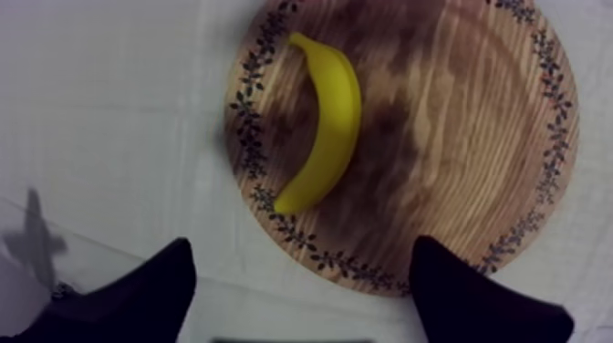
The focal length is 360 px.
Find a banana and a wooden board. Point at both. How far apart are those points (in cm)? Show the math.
Banana: at (316, 179), depth ≈ 27.1 cm
Wooden board: at (456, 176), depth ≈ 28.0 cm
Difference across the image ≈ 11.7 cm
Depth difference = 28.0 - 27.1 = 0.9 cm
Straight-line distance = sqrt(difference across the image^2 + depth difference^2) = sqrt(11.7^2 + 0.9^2) = 11.7 cm
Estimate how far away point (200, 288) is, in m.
0.35
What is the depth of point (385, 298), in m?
0.32
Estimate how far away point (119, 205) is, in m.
0.35
